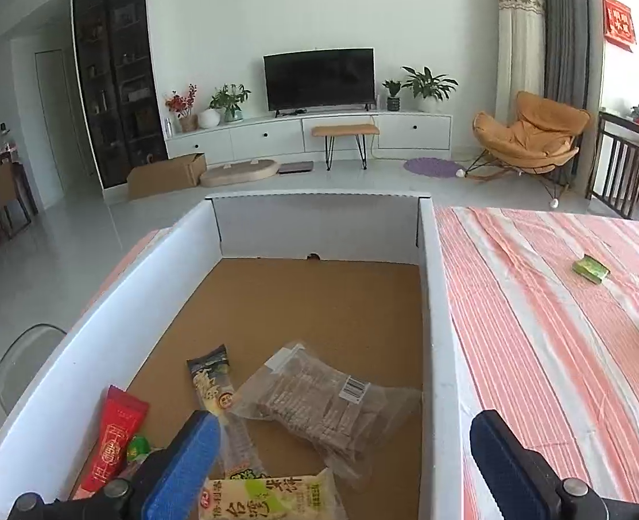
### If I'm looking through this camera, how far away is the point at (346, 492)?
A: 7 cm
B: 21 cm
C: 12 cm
B

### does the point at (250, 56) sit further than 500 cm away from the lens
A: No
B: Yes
A

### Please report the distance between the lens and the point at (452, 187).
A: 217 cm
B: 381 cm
A

